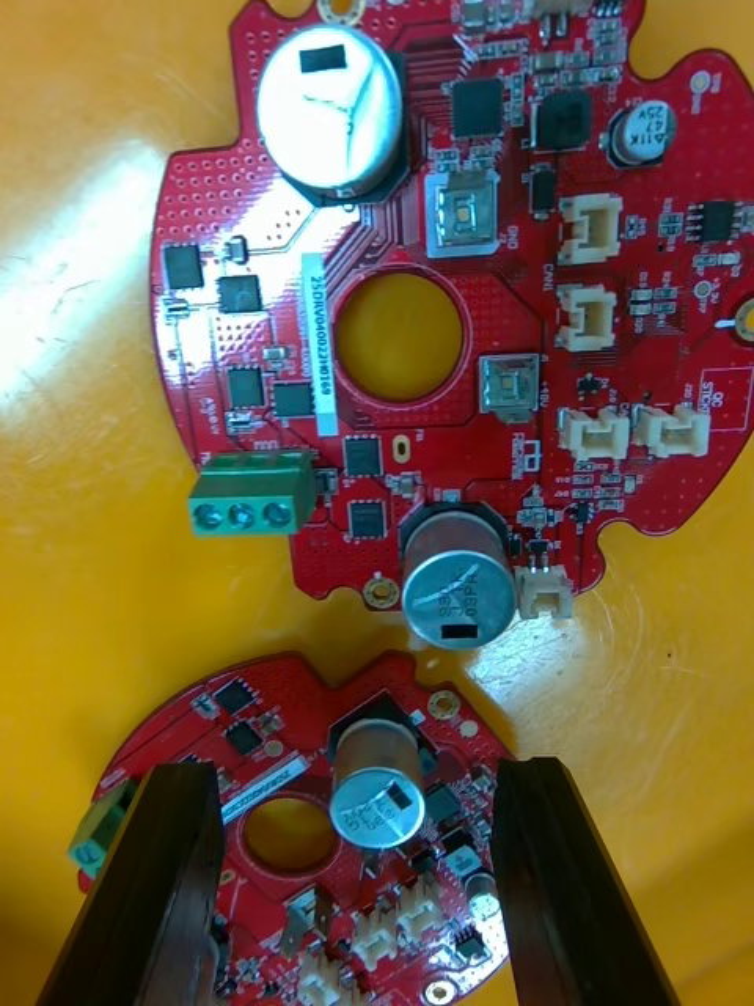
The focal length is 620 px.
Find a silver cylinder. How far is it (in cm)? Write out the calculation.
Pixel: (454, 577)
Edge pixels: (459, 511), (459, 648)
Apparent size = 648 - 511 = 137 px
Physical size ≈ 2.0 cm
Distance = focal length · physical size / apparent size = 620 · 2.0 / 137 = 9.1 cm
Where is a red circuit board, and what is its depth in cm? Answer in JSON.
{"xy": [511, 299], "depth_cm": 8.7}
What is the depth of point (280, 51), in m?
0.07
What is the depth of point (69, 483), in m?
0.10
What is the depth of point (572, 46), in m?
0.08
